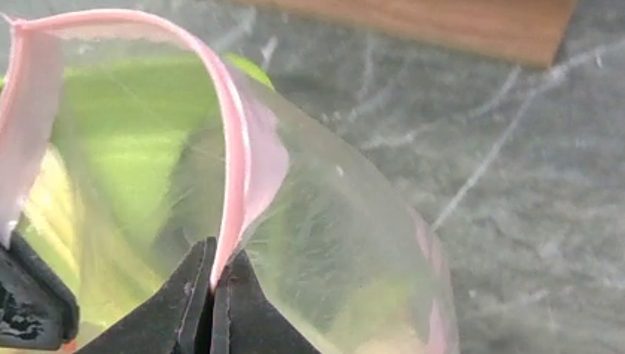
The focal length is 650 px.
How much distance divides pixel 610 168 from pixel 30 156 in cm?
40.0

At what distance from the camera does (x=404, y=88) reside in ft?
1.72

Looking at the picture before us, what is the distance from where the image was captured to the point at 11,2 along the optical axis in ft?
2.23

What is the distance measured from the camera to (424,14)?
0.54m

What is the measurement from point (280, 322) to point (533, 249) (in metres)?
0.39

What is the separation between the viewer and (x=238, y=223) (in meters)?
0.12

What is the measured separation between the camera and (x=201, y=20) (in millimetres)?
604

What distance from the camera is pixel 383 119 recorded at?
516 mm

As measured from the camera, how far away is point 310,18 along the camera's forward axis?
0.57 metres

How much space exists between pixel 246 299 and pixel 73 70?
107mm

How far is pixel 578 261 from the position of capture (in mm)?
439

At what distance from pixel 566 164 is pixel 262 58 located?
0.26 m

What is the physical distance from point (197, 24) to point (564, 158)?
0.34m

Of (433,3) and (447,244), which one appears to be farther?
(433,3)

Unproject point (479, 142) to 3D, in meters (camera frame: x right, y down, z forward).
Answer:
(0.121, -0.026, 0.491)

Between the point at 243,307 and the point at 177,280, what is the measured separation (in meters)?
0.02

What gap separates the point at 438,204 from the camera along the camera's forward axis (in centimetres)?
47.6

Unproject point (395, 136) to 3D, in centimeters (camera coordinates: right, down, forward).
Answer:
(6.2, -3.2, 50.8)

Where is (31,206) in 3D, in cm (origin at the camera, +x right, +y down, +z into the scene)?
(-8.4, 0.9, 18.5)
